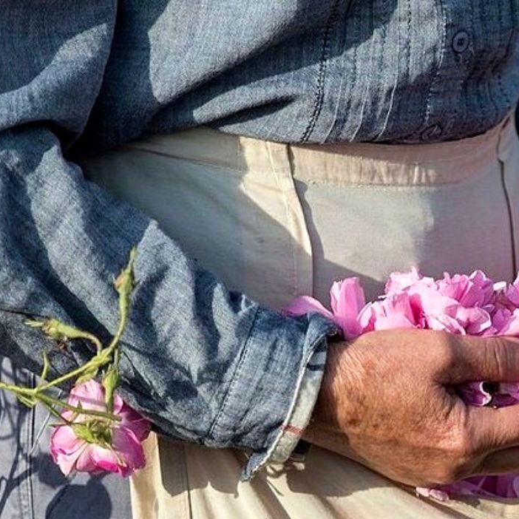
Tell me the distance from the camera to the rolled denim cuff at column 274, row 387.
4.2 ft
